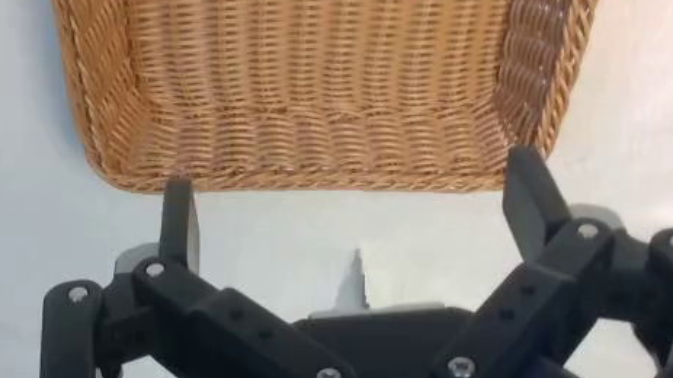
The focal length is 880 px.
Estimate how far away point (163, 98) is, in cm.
58.8
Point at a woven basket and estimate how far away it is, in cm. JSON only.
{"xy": [239, 61], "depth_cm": 56.8}
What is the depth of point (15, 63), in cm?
58.3
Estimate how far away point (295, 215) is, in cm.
66.9
